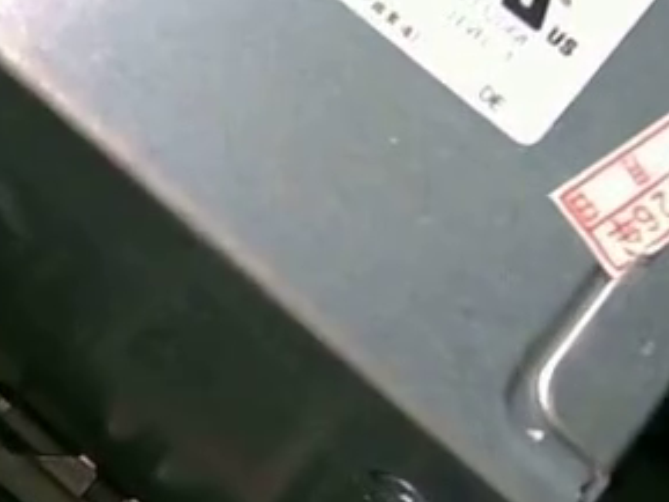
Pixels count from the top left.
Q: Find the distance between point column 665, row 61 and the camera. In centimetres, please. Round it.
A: Approximately 7 centimetres.
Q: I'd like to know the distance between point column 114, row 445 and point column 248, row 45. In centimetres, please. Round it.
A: roughly 10 centimetres
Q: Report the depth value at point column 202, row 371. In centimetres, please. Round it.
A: Point column 202, row 371 sits about 8 centimetres away.
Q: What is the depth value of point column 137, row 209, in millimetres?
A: Close to 57 millimetres.
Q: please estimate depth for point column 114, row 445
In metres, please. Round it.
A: The camera is 0.14 metres from point column 114, row 445.
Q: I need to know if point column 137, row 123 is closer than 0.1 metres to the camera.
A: yes
